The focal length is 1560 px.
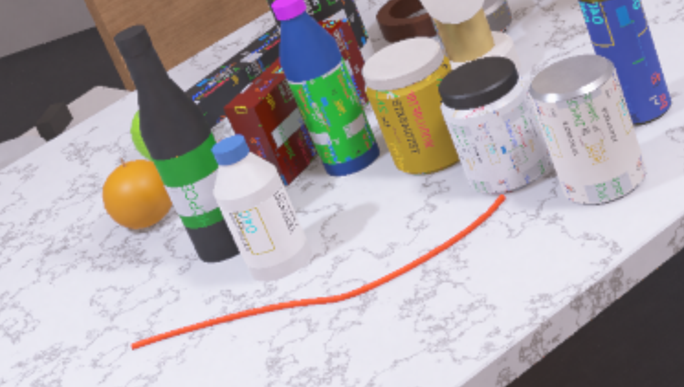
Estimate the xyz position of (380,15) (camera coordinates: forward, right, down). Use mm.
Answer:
(1792, 44, -205)

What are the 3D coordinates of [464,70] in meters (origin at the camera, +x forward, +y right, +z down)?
(1.379, 0.109, -0.109)

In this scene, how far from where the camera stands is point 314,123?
150.5 centimetres

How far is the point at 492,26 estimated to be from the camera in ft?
5.477

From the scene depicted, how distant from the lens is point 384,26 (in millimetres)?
1766

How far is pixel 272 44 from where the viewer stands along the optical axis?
5.901 feet

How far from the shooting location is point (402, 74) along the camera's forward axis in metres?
1.414

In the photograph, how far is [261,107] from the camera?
59.82 inches

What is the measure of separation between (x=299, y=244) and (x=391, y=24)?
17.24 inches

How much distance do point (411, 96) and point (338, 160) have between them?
13.2 centimetres

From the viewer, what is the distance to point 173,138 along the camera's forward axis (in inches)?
55.40

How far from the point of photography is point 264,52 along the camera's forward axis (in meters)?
1.789

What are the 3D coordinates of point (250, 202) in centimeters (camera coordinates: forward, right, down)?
(136.2, -8.0, 0.8)

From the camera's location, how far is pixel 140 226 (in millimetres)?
1570
